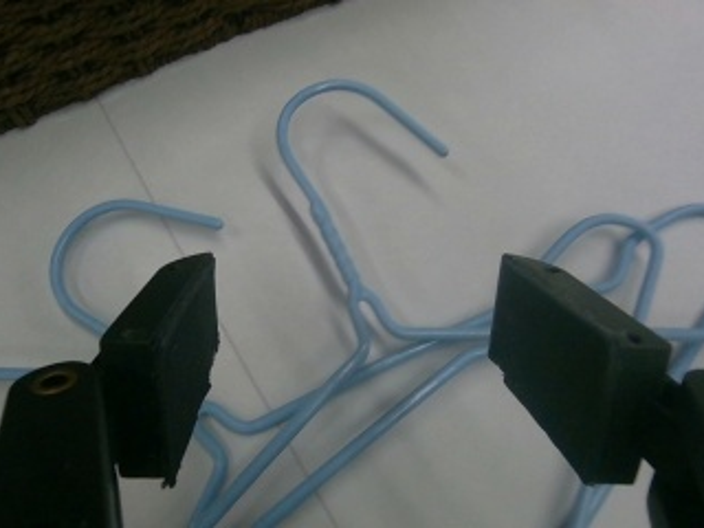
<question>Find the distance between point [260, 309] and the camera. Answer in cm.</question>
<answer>17.3</answer>
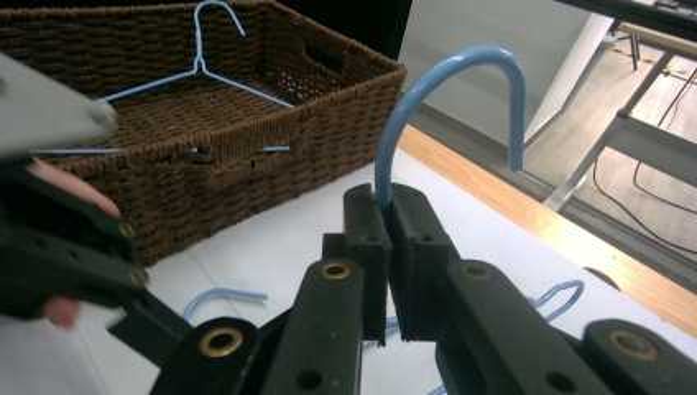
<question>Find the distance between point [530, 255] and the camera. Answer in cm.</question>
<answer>37.6</answer>
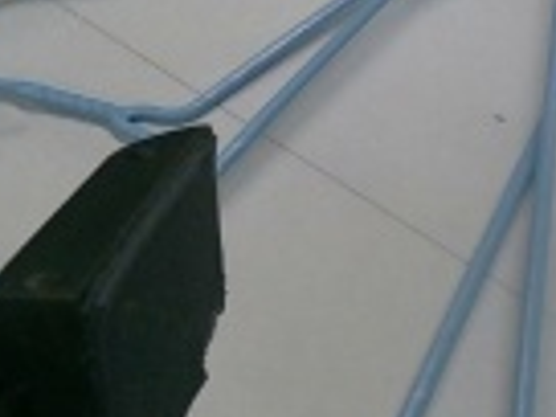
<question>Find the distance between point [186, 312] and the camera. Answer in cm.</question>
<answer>9.1</answer>
